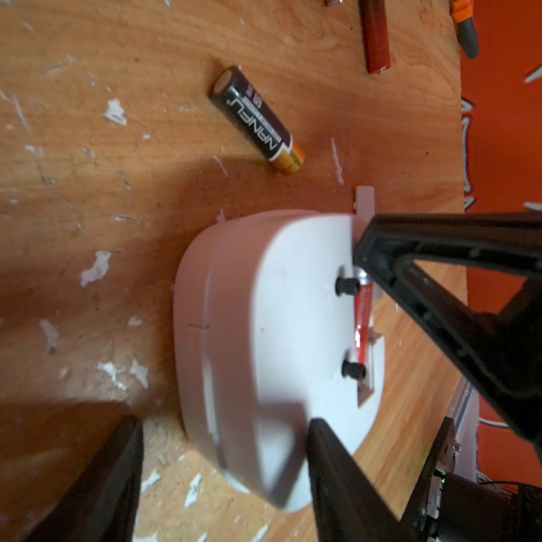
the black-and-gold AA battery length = 5.0 cm.
